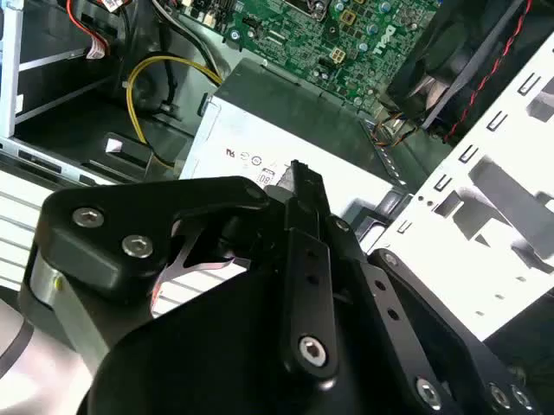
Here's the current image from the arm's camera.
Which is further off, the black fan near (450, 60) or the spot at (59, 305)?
black fan near (450, 60)
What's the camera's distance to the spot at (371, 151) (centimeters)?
26.6
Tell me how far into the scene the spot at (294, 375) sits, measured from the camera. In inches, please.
2.4
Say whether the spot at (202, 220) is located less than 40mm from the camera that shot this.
No
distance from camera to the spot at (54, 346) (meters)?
0.414
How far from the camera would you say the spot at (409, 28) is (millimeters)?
301
